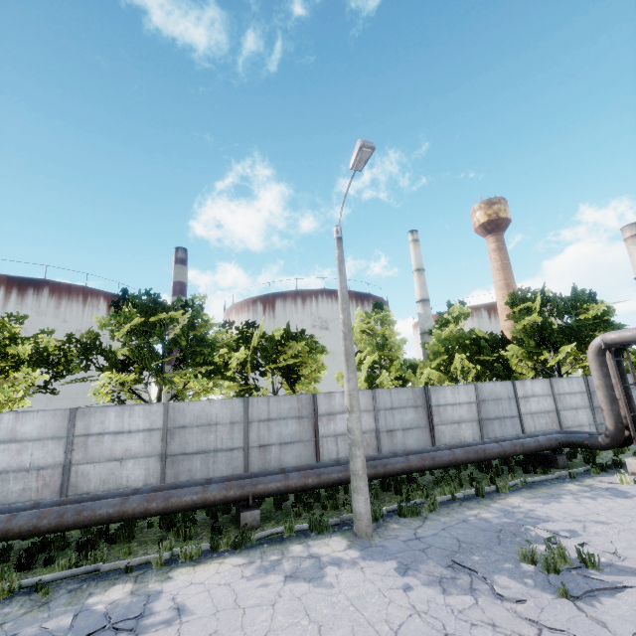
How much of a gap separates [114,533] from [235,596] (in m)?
5.19

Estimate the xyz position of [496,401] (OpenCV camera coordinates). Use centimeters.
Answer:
(947, 446, 1688)

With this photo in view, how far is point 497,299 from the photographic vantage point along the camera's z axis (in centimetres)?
6731

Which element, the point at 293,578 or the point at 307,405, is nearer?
the point at 293,578

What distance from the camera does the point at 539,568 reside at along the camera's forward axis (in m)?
6.38

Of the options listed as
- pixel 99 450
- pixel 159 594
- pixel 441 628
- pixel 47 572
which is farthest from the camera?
pixel 99 450

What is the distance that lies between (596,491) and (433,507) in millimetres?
5731

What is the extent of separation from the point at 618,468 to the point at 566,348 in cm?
915

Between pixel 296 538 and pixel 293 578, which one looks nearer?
pixel 293 578

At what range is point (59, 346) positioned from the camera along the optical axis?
12453mm

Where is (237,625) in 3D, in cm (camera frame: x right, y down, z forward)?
(-136, 515, 533)

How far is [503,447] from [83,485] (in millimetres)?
15306

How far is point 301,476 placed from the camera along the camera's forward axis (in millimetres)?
9992

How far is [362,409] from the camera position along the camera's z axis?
14.3m

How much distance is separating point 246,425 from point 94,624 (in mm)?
7111

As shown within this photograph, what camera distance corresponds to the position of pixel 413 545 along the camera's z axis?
768 centimetres

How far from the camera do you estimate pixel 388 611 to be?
5.43 meters

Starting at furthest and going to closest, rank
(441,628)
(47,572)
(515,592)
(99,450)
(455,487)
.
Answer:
(455,487) > (99,450) > (47,572) > (515,592) > (441,628)

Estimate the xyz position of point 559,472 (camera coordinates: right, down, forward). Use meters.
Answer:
(9.42, 6.02, 12.38)

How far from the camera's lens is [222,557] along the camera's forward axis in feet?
25.1

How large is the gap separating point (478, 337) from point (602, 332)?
8612 mm

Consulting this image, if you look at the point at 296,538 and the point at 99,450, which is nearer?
the point at 296,538

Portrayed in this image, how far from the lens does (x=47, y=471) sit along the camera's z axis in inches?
407
